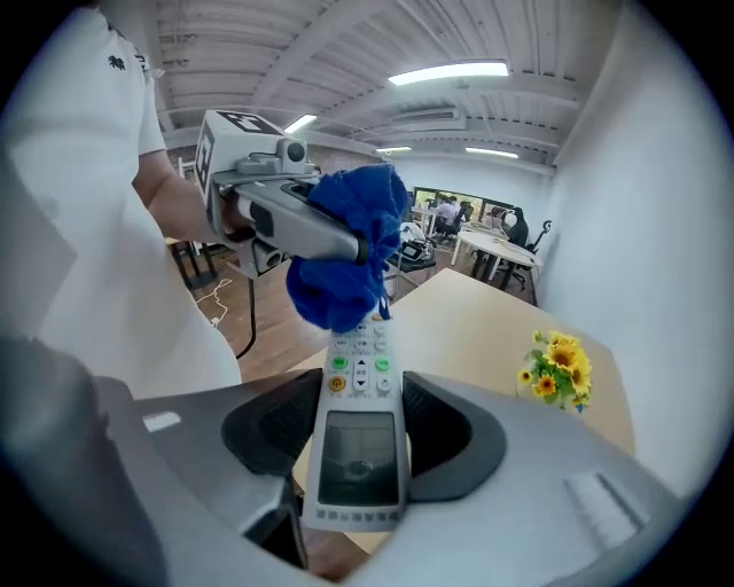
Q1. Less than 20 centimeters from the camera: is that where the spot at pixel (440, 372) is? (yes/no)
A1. No.

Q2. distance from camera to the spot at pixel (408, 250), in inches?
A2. 64.4 inches.

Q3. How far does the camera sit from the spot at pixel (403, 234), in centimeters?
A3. 163.1 centimeters.

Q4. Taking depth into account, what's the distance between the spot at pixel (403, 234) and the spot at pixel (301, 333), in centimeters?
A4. 129.0 centimeters.

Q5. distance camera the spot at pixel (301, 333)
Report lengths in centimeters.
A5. 133.8 centimeters.

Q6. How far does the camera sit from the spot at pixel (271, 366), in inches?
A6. 41.3 inches.

